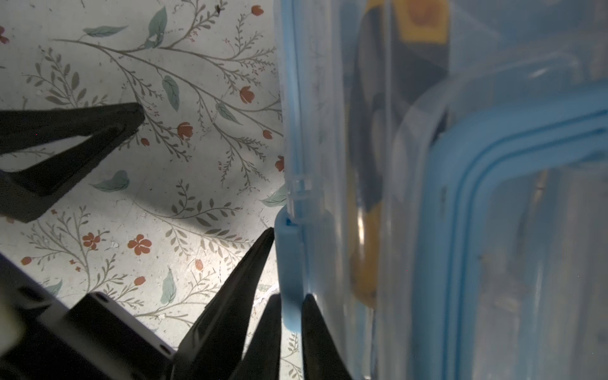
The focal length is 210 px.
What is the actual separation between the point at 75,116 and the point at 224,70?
3.70 inches

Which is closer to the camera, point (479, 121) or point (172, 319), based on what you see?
point (479, 121)

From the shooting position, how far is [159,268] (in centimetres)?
17.6

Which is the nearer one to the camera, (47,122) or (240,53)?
(47,122)

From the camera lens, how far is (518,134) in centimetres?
5.3

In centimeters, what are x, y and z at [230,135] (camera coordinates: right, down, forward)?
(-4.8, -3.6, 16.5)

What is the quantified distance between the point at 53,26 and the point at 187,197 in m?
0.138

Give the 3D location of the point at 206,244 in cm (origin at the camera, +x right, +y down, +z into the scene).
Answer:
(-7.1, 4.6, 17.7)

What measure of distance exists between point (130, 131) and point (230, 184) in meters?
0.071

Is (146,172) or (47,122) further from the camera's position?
(146,172)

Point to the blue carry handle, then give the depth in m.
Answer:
(493, 148), 0.052 m

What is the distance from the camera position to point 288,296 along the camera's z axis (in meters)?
0.096

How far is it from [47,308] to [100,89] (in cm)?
13.9

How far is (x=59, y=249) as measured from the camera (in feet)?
0.546

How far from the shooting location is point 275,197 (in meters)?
0.176

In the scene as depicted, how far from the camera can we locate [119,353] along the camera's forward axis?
3.59 inches

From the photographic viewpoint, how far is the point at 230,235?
177 mm

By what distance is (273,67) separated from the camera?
0.161 metres
